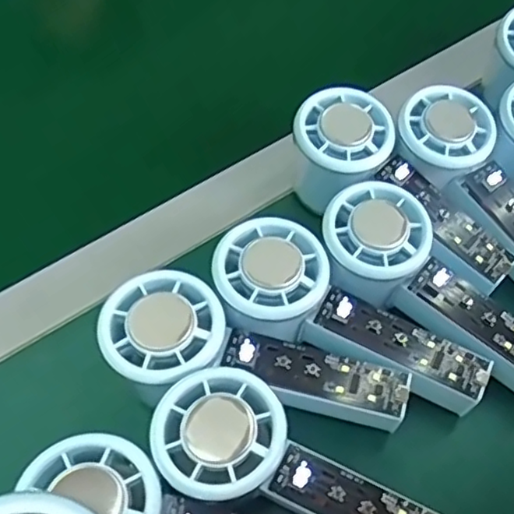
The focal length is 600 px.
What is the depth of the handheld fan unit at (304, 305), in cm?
31.3
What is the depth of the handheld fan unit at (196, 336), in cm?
30.0
